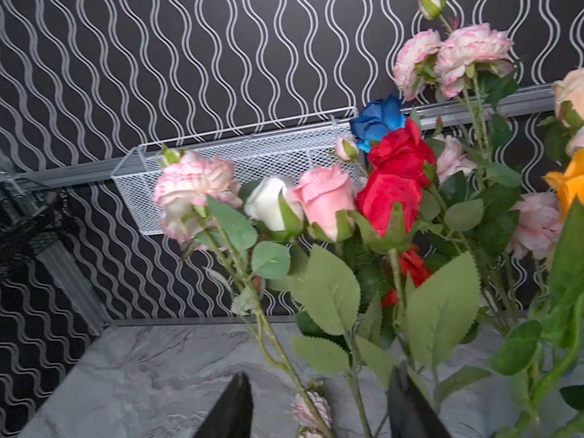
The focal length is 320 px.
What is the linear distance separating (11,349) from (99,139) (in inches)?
18.52

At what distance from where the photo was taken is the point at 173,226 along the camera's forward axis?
0.27 meters

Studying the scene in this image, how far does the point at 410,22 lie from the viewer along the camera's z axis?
43.8cm

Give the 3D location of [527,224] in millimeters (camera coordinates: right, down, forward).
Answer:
(247, 6, 311)

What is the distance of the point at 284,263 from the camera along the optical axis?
241mm

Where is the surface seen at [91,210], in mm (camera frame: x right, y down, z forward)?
(-449, -21, 763)

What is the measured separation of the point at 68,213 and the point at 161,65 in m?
0.43

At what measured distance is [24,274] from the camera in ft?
2.56

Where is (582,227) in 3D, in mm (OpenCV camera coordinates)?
(153, 4, 154)

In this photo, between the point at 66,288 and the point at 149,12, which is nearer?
the point at 149,12

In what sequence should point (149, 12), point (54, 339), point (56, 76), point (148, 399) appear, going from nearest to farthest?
point (149, 12) → point (56, 76) → point (148, 399) → point (54, 339)

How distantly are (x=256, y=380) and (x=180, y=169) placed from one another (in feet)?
1.65

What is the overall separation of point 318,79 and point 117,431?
2.274ft

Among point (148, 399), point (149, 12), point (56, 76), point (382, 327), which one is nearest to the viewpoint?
point (382, 327)

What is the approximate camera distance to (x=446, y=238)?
0.29 m

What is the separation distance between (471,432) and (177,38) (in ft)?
2.43

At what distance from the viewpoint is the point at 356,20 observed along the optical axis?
1.497ft

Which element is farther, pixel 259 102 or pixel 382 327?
pixel 259 102

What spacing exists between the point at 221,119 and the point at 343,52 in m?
0.24

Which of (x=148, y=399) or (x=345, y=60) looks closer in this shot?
(x=345, y=60)

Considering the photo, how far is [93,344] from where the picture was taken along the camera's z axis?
849 millimetres

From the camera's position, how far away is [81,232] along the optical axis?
80.3 cm

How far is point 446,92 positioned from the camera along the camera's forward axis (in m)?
0.35
